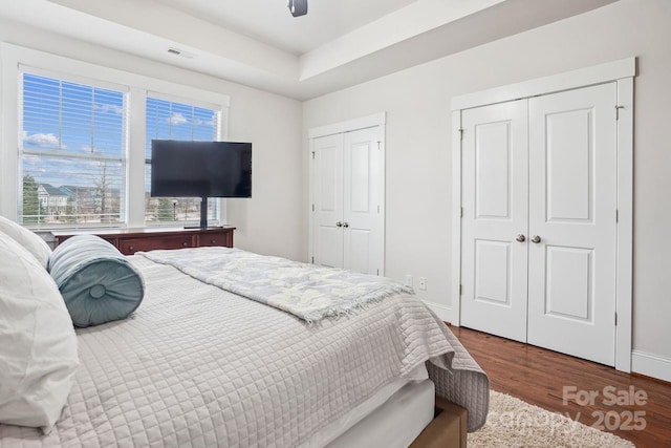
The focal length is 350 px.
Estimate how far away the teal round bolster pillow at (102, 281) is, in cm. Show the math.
Opposite edges: (76, 235), (116, 321)
True size ≈ 27.6 cm
Apparent size = √((116 - 76)² + (321 - 235)²) = 95 px
Distance = focal length · true size / apparent size = 350 · 27.6 / 95 = 101.7 cm
